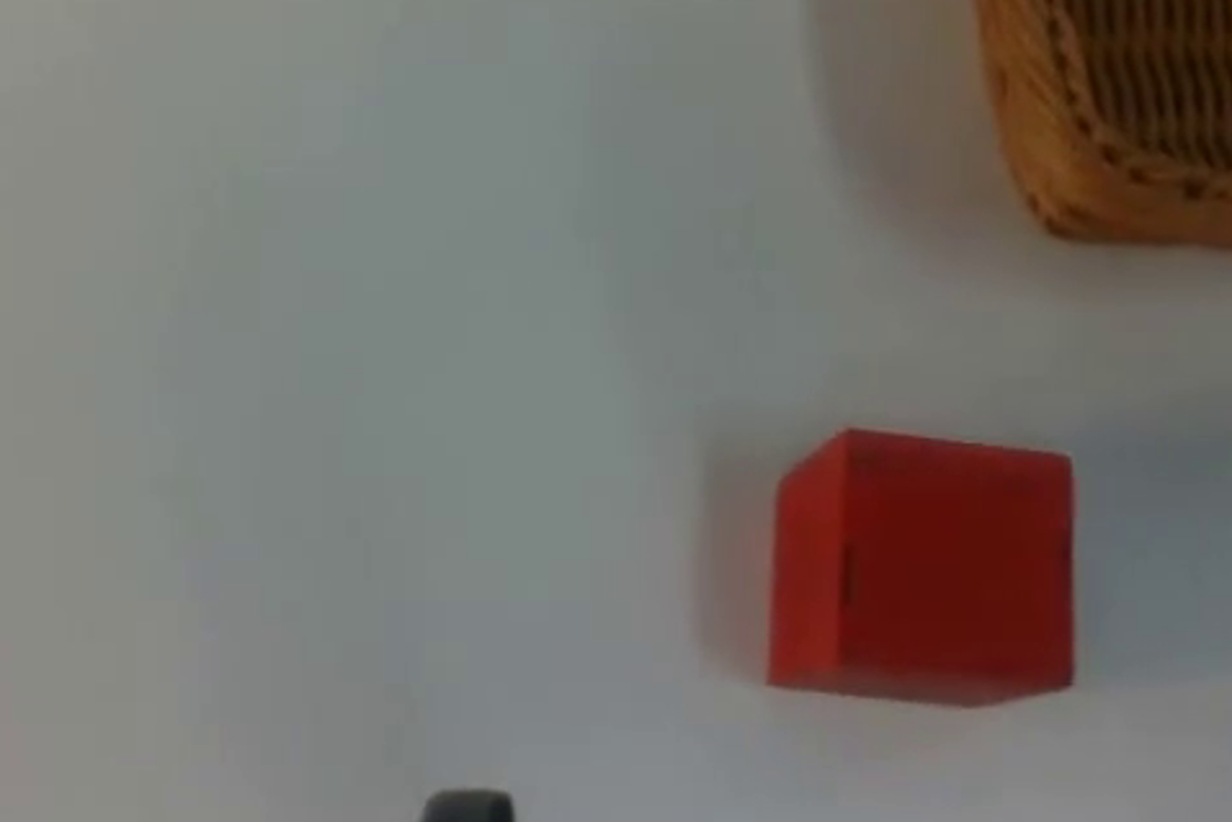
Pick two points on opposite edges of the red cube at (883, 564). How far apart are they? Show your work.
Physical size ≈ 6.7 cm
Edge pixels: (772, 556), (1073, 579)
Apparent size = sqrt((1073 - 772)^2 + (579 - 556)^2) = 302 px
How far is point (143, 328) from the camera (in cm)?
35.1
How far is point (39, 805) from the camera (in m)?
0.324
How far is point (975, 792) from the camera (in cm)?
35.7
